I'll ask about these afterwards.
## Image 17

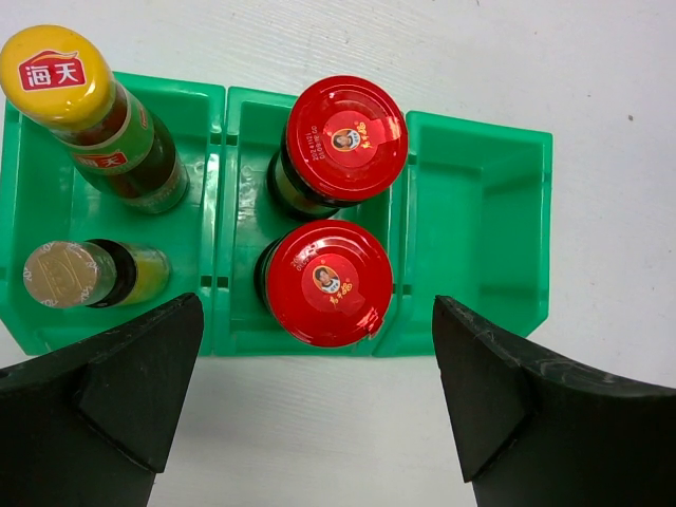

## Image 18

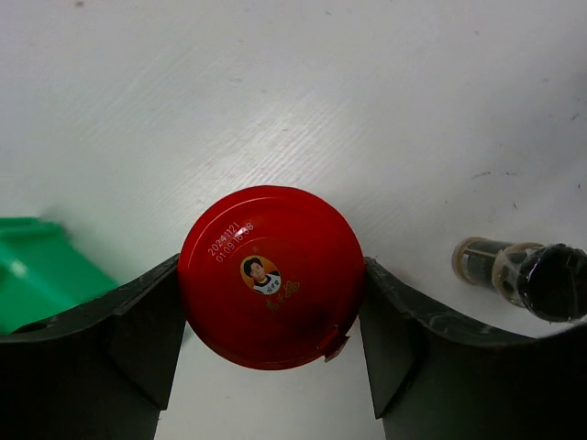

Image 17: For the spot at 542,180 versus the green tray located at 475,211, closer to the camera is the spot at 542,180.
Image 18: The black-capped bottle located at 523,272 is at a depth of 0.191 meters.
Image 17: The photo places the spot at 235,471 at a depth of 0.328 meters.
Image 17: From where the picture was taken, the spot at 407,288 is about 0.283 meters away.
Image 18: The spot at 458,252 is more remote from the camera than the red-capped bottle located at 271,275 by 0.164 meters.
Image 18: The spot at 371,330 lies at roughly 0.125 meters from the camera.
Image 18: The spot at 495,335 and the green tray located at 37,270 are 0.275 meters apart.
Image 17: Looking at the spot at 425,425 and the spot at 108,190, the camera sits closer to the spot at 108,190.
